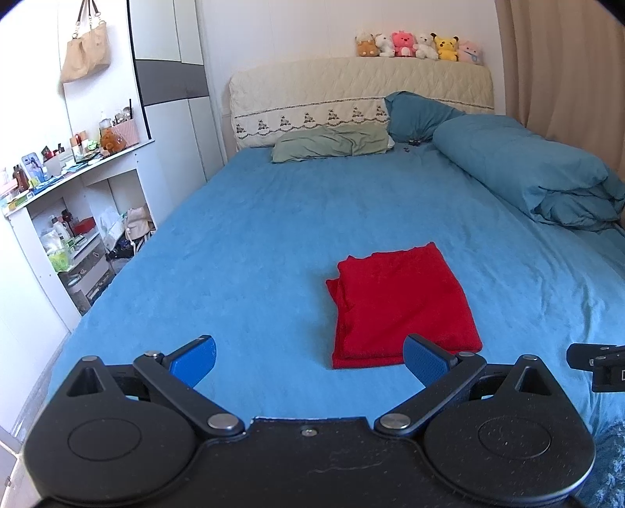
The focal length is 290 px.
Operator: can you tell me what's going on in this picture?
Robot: a robot gripper is facing a bed with a folded cloth and pillows on it, with a cluttered dressing table to the left and a row of small plush toys along the headboard.
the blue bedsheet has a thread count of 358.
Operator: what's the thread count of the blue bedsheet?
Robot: 358
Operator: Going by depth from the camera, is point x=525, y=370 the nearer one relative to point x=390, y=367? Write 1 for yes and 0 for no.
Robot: 1
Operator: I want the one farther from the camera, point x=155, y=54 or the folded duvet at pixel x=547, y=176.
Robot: Point x=155, y=54.
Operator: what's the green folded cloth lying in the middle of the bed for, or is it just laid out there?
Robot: the folded cloth in the middle of the bed is actually red, and it just seems to be laid out there.
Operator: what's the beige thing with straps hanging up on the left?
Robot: a handbag
